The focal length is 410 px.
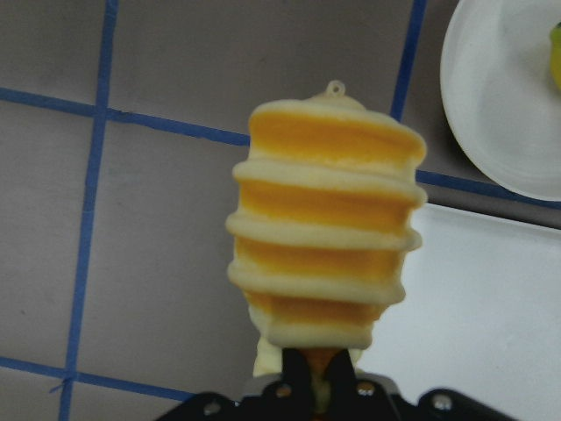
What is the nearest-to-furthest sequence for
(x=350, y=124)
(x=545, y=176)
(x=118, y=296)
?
(x=350, y=124)
(x=545, y=176)
(x=118, y=296)

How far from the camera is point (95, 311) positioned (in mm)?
364

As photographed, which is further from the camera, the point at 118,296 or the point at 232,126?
the point at 118,296

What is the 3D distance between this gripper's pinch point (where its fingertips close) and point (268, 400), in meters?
0.053

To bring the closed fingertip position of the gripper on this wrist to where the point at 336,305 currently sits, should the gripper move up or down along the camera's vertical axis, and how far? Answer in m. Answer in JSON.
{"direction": "up", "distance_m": 0.027}

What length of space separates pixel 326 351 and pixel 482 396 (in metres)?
0.318

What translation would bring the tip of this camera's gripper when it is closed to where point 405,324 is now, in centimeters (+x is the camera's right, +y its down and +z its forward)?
(9.7, 4.4, 20.1)

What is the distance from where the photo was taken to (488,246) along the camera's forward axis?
35.0cm

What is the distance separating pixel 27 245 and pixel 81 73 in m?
0.155

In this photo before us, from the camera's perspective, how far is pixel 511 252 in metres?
0.351

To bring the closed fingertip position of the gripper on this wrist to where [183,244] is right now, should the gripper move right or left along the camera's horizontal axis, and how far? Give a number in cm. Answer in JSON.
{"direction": "left", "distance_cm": 9.7}

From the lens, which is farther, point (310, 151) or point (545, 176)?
point (545, 176)

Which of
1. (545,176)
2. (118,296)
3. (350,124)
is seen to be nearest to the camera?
(350,124)

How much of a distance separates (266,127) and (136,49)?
252mm

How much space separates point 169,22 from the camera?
1.059ft

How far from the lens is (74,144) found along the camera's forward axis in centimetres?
33.9

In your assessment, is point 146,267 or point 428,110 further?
point 146,267

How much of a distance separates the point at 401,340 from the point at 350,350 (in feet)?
0.817

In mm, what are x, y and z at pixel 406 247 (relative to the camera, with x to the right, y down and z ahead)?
(40, 12, 132)

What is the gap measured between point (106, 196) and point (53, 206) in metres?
0.047

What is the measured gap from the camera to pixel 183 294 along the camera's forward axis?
360 millimetres

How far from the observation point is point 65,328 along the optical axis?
0.367 m

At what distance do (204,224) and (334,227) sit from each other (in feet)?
0.786

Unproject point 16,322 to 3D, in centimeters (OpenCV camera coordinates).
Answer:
(-24.0, 10.1, 36.6)

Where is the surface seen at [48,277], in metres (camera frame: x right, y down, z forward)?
(-0.206, 0.059, 0.359)

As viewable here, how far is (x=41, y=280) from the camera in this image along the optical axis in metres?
0.359

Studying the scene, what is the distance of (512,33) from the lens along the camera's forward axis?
31.8 cm
